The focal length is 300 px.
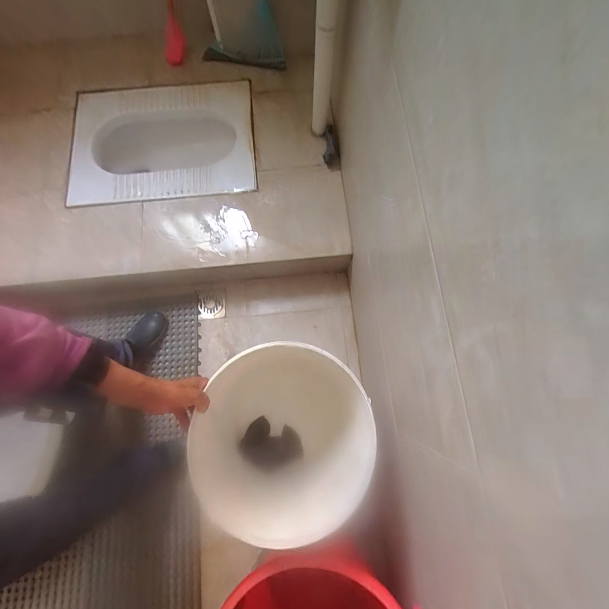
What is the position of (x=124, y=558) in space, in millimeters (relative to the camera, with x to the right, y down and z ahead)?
(-497, 701, 823)

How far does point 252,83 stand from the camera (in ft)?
2.883

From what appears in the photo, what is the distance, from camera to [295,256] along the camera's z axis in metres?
0.820

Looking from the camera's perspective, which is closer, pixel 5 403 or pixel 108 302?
pixel 5 403

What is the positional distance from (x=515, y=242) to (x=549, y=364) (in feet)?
0.287

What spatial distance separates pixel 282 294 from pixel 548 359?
77.5cm

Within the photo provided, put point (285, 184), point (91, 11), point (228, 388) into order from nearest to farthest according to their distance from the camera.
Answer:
point (228, 388), point (285, 184), point (91, 11)

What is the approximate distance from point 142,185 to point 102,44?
1.832 feet

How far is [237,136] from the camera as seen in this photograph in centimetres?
88.9

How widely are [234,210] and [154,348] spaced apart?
0.471m

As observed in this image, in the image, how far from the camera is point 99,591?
0.787 meters

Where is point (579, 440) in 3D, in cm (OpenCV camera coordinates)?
(16.7, 8.2, 18.1)

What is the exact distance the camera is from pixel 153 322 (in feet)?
2.866

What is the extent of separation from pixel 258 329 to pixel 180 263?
28.9cm

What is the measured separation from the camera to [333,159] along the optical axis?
81.3 centimetres

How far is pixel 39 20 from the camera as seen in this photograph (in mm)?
933

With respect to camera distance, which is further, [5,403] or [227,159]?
[227,159]

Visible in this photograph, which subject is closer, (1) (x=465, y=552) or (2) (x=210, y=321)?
(1) (x=465, y=552)

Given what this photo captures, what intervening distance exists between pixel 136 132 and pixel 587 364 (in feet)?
3.851

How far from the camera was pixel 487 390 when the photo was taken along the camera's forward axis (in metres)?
0.274

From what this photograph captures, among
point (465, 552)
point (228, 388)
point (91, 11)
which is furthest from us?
point (91, 11)

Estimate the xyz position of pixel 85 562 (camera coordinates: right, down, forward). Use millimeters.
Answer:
(-590, 695, 803)

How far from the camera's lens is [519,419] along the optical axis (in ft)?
0.761
